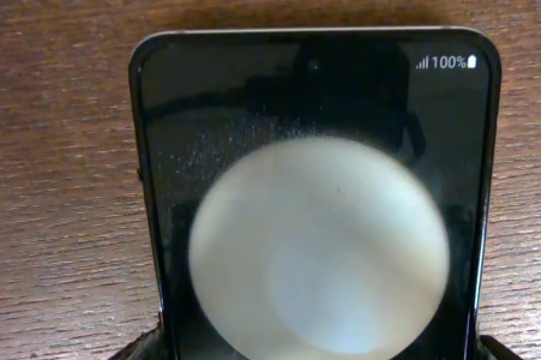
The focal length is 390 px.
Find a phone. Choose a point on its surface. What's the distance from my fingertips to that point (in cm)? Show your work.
Where the fingertips would meet: pixel (325, 354), depth: about 9.5 cm
Phone: pixel (385, 88), depth: about 7.4 cm
Forward = object depth - fingertip depth = 7.4 - 9.5 = -2.1 cm
Right of the fingertips: about 1.2 cm
Down from the fingertips: about -5.8 cm
Total distance = sqrt(forward^2 + right^2 + down^2) = sqrt((-2.1)^2 + 1.2^2 + (-5.8)^2) = 6.3 cm
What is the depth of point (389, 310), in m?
0.083
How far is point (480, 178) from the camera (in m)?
0.079
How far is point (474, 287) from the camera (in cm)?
8.5
